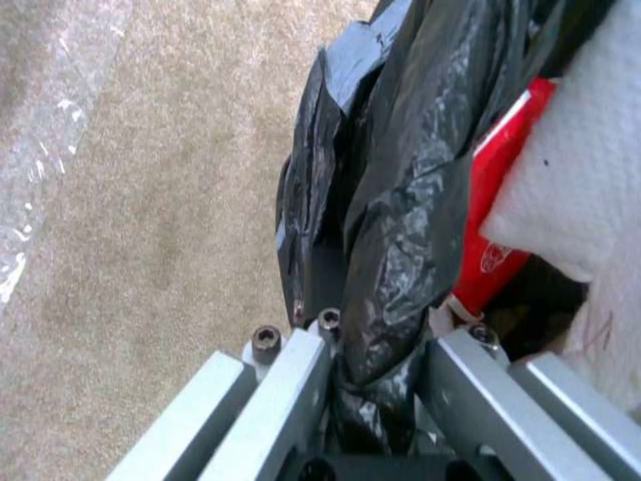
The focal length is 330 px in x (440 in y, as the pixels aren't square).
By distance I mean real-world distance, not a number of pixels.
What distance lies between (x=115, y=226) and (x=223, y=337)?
144mm

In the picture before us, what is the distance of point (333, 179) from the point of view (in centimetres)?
10.8

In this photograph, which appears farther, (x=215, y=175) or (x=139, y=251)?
(x=215, y=175)

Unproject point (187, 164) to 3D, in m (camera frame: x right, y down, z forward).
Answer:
(-0.154, -0.066, 0.381)

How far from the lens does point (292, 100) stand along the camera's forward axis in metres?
0.44

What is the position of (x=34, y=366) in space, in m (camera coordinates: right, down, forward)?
(-0.266, 0.089, 0.304)

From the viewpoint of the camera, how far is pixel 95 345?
32.4cm

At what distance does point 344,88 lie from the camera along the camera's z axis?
10.4 cm

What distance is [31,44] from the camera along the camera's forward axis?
343mm

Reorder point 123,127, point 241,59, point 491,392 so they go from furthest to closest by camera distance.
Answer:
point 241,59
point 123,127
point 491,392

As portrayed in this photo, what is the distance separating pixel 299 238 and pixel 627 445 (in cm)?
9.7

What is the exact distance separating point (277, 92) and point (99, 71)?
205 millimetres

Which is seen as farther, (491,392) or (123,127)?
(123,127)

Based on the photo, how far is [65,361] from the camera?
1.026 feet

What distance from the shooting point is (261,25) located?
44.7 cm

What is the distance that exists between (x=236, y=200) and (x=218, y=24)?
0.18m

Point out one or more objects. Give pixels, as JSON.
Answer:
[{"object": "red packet", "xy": [482, 194]}, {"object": "crinkly black bag", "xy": [394, 201]}]

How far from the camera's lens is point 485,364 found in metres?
0.08
